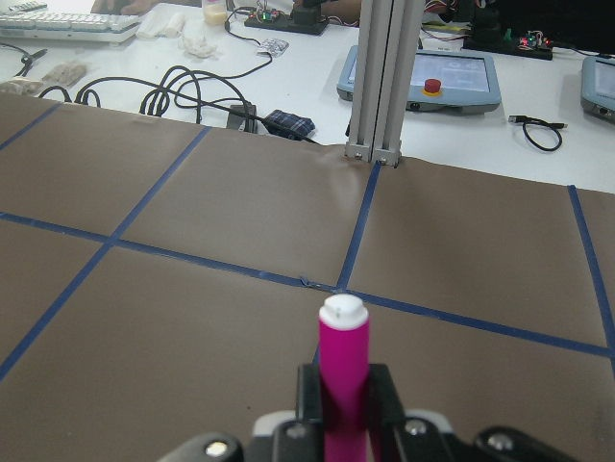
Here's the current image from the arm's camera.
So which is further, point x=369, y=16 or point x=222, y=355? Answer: Point x=369, y=16
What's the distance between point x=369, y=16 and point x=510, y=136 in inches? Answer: 16.9 inches
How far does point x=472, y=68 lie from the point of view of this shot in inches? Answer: 34.8 inches
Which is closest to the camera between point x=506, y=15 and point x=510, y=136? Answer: Point x=510, y=136
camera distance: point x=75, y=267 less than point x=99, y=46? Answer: Yes
